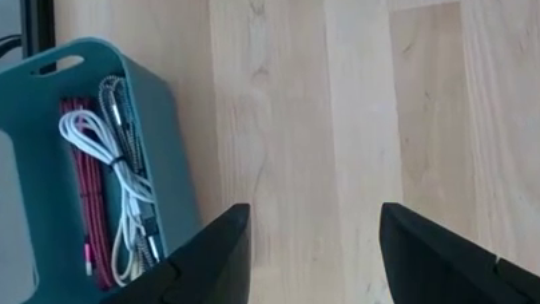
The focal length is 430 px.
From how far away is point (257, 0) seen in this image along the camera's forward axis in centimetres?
34.0

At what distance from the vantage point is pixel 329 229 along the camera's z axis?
0.326 meters

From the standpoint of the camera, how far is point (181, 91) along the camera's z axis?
1.188 ft

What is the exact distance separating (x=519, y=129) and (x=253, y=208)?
198mm

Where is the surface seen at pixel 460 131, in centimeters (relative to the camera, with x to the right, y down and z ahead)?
(13.2, -1.4, 29.7)

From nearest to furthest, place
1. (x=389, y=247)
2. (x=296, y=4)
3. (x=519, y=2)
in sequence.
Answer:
(x=389, y=247) < (x=519, y=2) < (x=296, y=4)

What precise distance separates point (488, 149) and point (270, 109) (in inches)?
6.23

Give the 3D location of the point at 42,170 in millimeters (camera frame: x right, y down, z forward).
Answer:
(-194, 16, 370)

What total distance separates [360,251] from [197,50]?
0.205 m

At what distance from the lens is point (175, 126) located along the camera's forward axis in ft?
1.154

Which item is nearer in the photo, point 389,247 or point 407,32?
point 389,247

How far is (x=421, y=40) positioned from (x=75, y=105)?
28.3 cm

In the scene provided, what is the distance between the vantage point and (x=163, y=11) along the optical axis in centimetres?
36.5

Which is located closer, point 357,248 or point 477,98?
point 477,98

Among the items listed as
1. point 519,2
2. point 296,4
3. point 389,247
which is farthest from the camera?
point 296,4

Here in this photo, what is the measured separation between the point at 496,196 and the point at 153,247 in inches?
10.10

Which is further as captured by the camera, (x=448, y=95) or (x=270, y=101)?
(x=270, y=101)

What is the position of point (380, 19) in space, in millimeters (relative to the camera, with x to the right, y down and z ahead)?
(80, -96, 312)

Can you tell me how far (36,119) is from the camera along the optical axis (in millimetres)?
368

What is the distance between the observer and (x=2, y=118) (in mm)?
345

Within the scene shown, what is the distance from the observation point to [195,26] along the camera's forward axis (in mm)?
357

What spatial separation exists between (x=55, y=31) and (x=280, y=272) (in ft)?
0.974

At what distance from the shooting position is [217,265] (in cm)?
7.2
